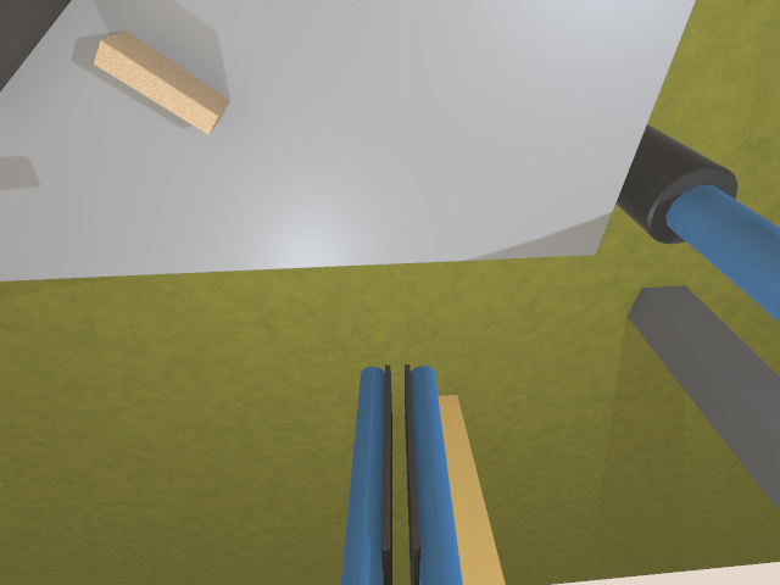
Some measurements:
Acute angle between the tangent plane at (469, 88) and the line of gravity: 90°
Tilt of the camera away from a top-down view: 40°
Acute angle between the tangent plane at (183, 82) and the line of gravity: 0°
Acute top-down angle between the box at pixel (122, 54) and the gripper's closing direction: 40°
